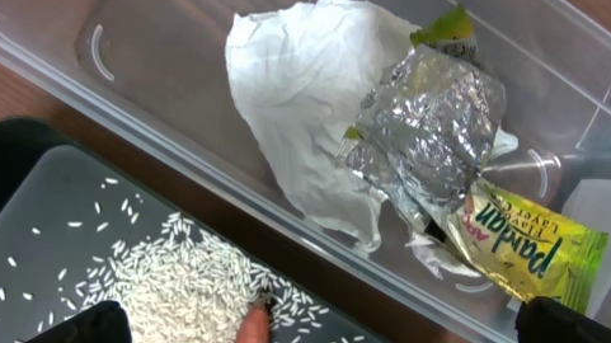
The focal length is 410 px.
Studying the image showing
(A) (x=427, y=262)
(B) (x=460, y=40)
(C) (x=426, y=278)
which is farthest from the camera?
(C) (x=426, y=278)

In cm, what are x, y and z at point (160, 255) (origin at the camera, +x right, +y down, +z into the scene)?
(-8.0, 4.7, 23.1)

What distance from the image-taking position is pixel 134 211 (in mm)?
231

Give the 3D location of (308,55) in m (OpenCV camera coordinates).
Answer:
(0.002, -0.064, 0.229)

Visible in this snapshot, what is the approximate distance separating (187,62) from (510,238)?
196 mm

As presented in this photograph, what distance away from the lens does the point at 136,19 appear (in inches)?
9.41

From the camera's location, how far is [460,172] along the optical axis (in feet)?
0.549

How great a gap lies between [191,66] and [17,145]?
0.096 metres

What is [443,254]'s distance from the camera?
18.5cm

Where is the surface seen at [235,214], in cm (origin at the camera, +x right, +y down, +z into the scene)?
(-4.0, 2.5, 24.1)

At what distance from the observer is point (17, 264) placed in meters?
0.224

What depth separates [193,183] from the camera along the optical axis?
0.239 meters

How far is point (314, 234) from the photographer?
238 mm

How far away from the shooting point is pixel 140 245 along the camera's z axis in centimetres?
23.0

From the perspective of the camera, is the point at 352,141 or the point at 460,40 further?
the point at 352,141

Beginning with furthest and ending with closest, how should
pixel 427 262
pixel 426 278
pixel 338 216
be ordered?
pixel 426 278 > pixel 338 216 > pixel 427 262

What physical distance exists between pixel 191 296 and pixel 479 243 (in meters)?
0.154

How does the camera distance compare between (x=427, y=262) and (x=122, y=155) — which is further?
(x=122, y=155)

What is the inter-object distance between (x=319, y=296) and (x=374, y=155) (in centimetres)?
10.2

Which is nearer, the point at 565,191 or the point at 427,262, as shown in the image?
the point at 427,262

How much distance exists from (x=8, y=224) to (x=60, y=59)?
0.094 meters

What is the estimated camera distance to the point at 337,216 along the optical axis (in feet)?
0.733

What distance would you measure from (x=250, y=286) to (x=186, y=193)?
0.064 m
